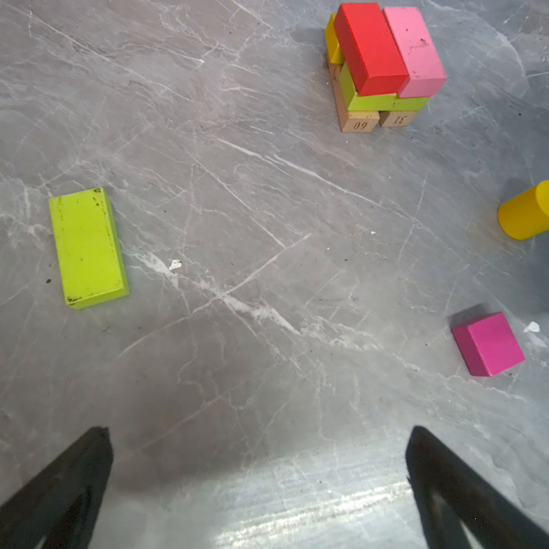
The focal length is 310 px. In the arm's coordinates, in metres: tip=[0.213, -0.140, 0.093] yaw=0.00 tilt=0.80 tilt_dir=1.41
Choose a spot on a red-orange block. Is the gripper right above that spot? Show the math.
Red-orange block: pixel (369, 47)
Going straight down, the gripper lands at: (232, 416)
Gap right in the image ≈ 0.082 m
Gap up in the image ≈ 0.211 m
Image right, in the arm's axes = (cos(yaw), sin(yaw)) = (cos(0.00), sin(0.00)) = (1.000, 0.000)
Image up, in the arm's axes = (-sin(yaw), cos(yaw)) = (0.000, 1.000)
Move = gap right · image right + gap up · image up = 0.082 · (1.000, 0.000) + 0.211 · (0.000, 1.000) = (0.082, 0.211) m
Target = tip + move = (0.213, -0.140) + (0.082, 0.211) = (0.295, 0.071) m
Distance to move = √(0.082² + 0.211²) = 0.226 m
Lined up (within 0.02 m)? 0.226 ≥ 0.02, so no
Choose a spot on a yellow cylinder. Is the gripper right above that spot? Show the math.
Yellow cylinder: pixel (536, 209)
Going straight down, the gripper lands at: (232, 416)
Gap right in the image ≈ 0.202 m
Gap up in the image ≈ 0.119 m
Image right, in the arm's axes = (cos(yaw), sin(yaw)) = (cos(0.00), sin(0.00)) = (1.000, 0.000)
Image up, in the arm's axes = (-sin(yaw), cos(yaw)) = (0.000, 1.000)
Move = gap right · image right + gap up · image up = 0.202 · (1.000, 0.000) + 0.119 · (0.000, 1.000) = (0.202, 0.119) m
Target = tip + move = (0.213, -0.140) + (0.202, 0.119) = (0.415, -0.021) m
Distance to move = √(0.202² + 0.119²) = 0.234 m
Lined up (within 0.02 m)? 0.234 ≥ 0.02, so no
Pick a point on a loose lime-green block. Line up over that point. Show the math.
Loose lime-green block: pixel (89, 247)
Going straight down, the gripper lands at: (232, 416)
Gap right in the image ≈ -0.082 m
Gap up in the image ≈ 0.084 m
Image right, in the arm's axes = (cos(yaw), sin(yaw)) = (cos(0.00), sin(0.00)) = (1.000, 0.000)
Image up, in the arm's axes = (-sin(yaw), cos(yaw)) = (0.000, 1.000)
Move = gap right · image right + gap up · image up = -0.082 · (1.000, 0.000) + 0.084 · (0.000, 1.000) = (-0.082, 0.084) m
Target = tip + move = (0.213, -0.140) + (-0.082, 0.084) = (0.131, -0.056) m
Distance to move = √((-0.082)² + 0.084²) = 0.117 m
Lined up before moving (within 0.02 m)? 0.117 ≥ 0.02, so no
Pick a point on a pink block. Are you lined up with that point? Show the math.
Pink block: pixel (415, 49)
Going straight down, the gripper lands at: (232, 416)
Gap right in the image ≈ 0.116 m
Gap up in the image ≈ 0.215 m
Image right, in the arm's axes = (cos(yaw), sin(yaw)) = (cos(0.00), sin(0.00)) = (1.000, 0.000)
Image up, in the arm's axes = (-sin(yaw), cos(yaw)) = (0.000, 1.000)
Move = gap right · image right + gap up · image up = 0.116 · (1.000, 0.000) + 0.215 · (0.000, 1.000) = (0.116, 0.215) m
Target = tip + move = (0.213, -0.140) + (0.116, 0.215) = (0.329, 0.075) m
Distance to move = √(0.116² + 0.215²) = 0.244 m
Lined up (within 0.02 m)? 0.244 ≥ 0.02, so no
